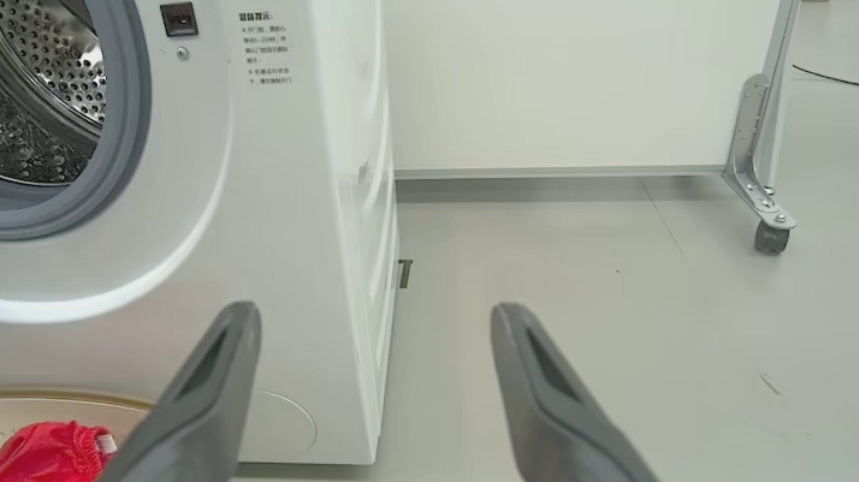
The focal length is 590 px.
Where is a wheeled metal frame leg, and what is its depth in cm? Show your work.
Position in the image: (777, 222)
Opposite edges: (741, 99), (769, 253)
Size in pixels = sqrt((769 - 741)^2 + (253 - 99)^2) = 157 px
Actual size: about 23.9 cm
Distance = focal length * actual size / size in pixels = 590 * 23.9 / 157 = 89.8 cm
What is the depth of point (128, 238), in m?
0.47
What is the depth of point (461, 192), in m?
1.11
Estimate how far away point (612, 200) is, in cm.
103.6
